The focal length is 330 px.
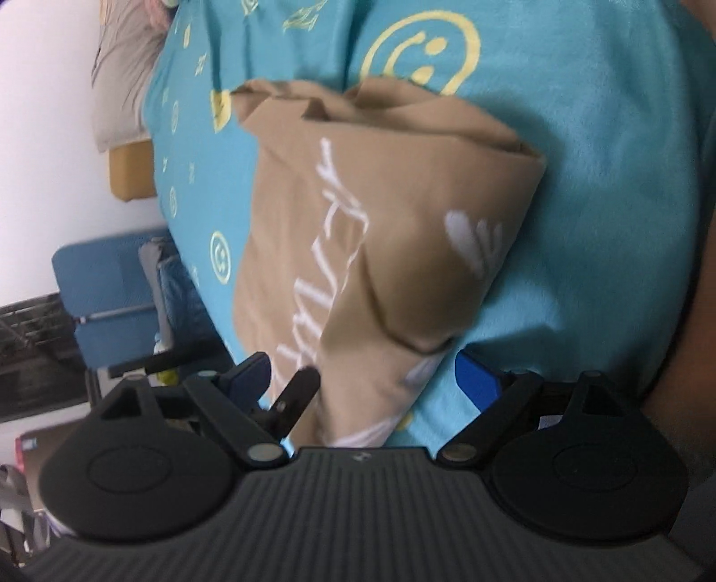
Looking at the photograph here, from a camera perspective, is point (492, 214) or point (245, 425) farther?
point (492, 214)

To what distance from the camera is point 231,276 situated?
422mm

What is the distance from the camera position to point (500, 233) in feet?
0.342

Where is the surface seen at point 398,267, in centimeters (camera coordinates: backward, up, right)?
(-11.8, 0.4, 1.2)

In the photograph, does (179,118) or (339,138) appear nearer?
(339,138)

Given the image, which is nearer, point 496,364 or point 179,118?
point 496,364

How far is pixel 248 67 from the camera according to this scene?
0.287 metres

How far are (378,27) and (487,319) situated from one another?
17.2 cm

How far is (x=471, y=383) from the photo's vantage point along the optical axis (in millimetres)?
114

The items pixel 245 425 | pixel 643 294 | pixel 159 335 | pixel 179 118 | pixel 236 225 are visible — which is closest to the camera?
pixel 245 425

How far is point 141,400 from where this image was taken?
6.7 centimetres

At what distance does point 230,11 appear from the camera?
0.332 metres

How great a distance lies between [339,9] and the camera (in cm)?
16.2

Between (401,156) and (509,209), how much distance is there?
41 mm

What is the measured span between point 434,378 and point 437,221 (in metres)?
0.091

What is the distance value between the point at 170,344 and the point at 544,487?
51.34 inches

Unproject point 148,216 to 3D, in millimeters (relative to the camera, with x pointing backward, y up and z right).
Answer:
(-1167, 262, -902)

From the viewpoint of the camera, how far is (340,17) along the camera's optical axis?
0.536 ft

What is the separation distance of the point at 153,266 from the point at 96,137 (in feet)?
1.696

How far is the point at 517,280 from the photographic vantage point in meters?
0.125

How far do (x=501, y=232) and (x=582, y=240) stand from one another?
34 millimetres

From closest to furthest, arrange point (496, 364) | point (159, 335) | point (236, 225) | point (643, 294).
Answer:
point (643, 294), point (496, 364), point (236, 225), point (159, 335)

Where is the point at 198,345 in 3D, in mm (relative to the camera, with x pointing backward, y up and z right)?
(-920, -205, -506)
